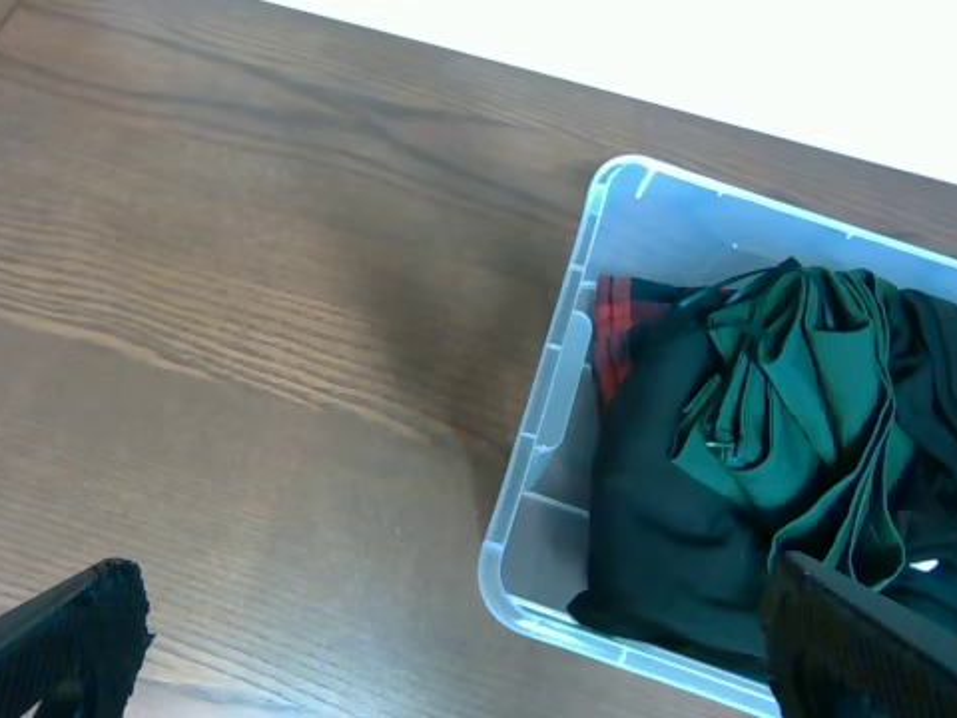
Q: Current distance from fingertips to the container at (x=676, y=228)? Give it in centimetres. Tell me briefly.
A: That's about 38.2 centimetres.
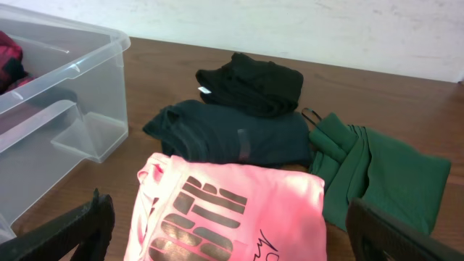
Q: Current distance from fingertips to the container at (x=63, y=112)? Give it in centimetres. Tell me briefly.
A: That's about 21.7 centimetres.
